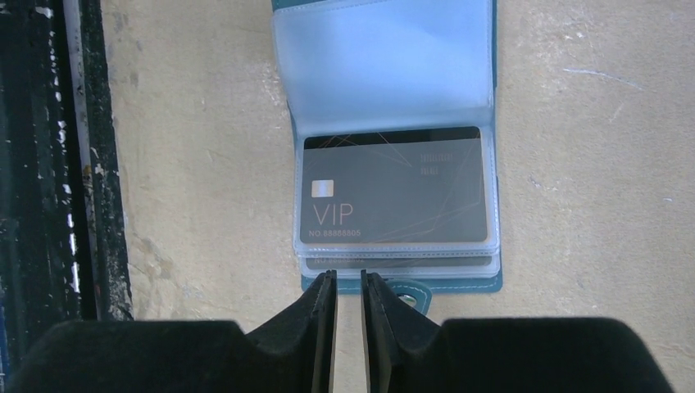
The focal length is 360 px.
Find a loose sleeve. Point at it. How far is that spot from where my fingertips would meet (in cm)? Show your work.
Where the fingertips would meet: at (348, 288), depth ~ 14.6 cm
Loose sleeve: at (385, 58), depth ~ 16.5 cm
Forward = object depth - fingertip depth = 16.5 - 14.6 = 1.9 cm
Right of the fingertips ~ 1.7 cm
Down from the fingertips ~ -10.2 cm
Distance = sqrt(forward**2 + right**2 + down**2) = sqrt(1.9**2 + 1.7**2 + (-10.2)**2) = 10.5 cm
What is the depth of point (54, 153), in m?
0.224
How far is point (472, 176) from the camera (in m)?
0.163
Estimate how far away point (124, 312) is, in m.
0.224
